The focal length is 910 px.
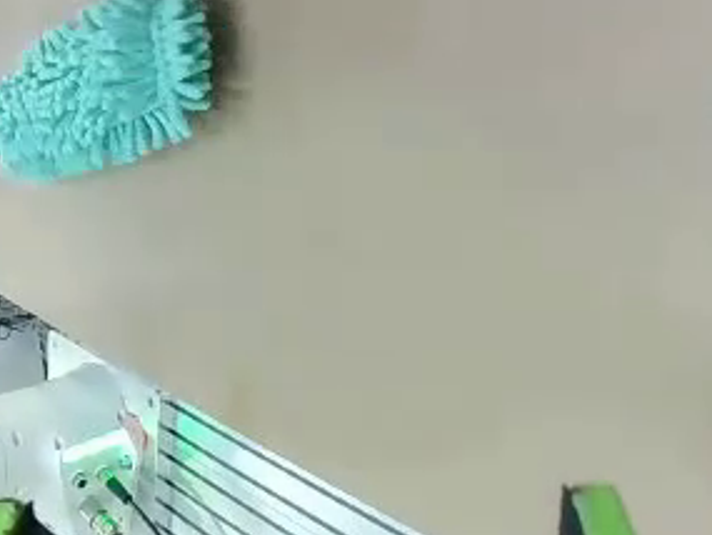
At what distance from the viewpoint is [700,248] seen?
0.360 meters

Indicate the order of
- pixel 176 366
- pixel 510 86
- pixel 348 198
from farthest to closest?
pixel 176 366
pixel 348 198
pixel 510 86

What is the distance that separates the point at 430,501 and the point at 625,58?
251 millimetres

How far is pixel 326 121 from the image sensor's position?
19.75 inches

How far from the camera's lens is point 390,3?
460mm

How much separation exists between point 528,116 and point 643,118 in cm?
6.0

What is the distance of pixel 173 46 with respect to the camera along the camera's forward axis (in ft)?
1.744

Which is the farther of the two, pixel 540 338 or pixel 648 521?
pixel 540 338

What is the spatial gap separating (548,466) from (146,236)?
345 mm

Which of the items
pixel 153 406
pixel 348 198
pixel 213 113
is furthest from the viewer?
pixel 153 406

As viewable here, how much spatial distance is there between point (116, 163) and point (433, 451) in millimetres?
337

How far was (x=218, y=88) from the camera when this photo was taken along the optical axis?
56.6 cm

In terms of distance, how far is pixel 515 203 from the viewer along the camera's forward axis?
423 mm

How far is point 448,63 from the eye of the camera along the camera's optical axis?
440 millimetres

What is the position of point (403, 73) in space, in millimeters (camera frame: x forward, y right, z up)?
(460, 25, 100)

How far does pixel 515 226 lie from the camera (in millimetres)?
424

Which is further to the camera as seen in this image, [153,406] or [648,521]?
[153,406]

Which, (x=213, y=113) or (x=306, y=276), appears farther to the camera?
(x=213, y=113)

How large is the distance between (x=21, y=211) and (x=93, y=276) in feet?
0.445

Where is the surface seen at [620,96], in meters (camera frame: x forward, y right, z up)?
(0.378, 0.116, 0.074)

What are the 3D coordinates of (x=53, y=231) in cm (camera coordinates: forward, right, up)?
(73.4, -25.5, 3.1)

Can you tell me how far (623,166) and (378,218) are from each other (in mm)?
147

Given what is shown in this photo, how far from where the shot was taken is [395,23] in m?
0.459
